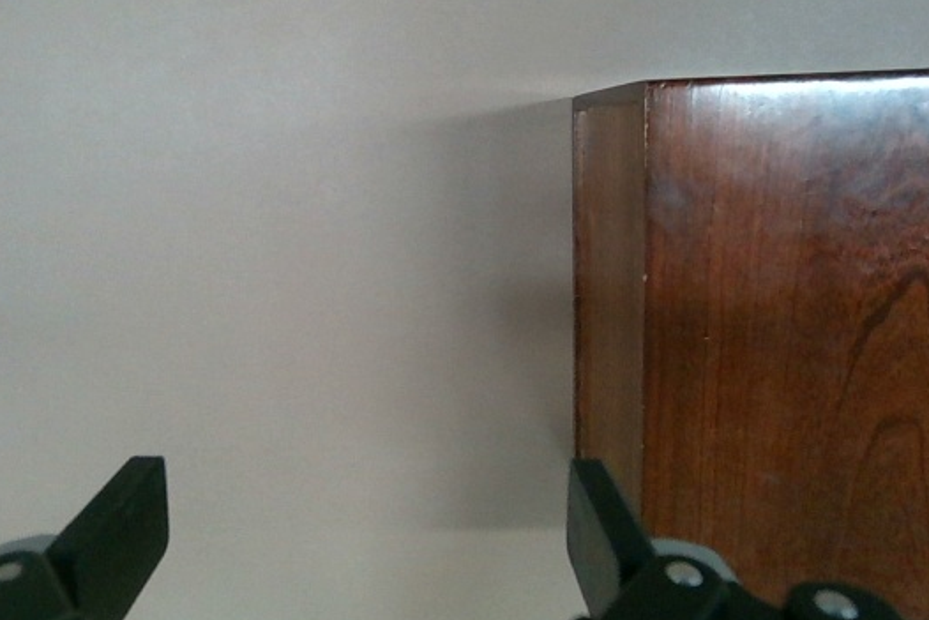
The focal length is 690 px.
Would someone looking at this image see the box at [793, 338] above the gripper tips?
yes
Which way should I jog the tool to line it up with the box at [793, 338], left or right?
right
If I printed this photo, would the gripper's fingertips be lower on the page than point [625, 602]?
no
